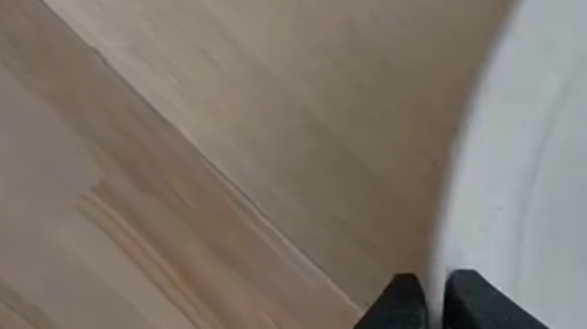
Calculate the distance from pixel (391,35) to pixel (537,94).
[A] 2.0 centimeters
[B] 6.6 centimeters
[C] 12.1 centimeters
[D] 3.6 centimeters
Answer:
[D]
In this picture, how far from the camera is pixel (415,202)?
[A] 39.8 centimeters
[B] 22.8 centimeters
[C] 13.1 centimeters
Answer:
[C]
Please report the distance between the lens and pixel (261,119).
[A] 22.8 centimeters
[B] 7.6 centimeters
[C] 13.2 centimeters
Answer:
[C]
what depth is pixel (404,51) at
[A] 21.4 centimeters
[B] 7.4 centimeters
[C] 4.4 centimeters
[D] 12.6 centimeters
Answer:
[D]
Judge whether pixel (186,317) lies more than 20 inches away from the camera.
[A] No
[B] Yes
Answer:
[A]
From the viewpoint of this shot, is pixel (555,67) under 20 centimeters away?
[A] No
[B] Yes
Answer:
[B]
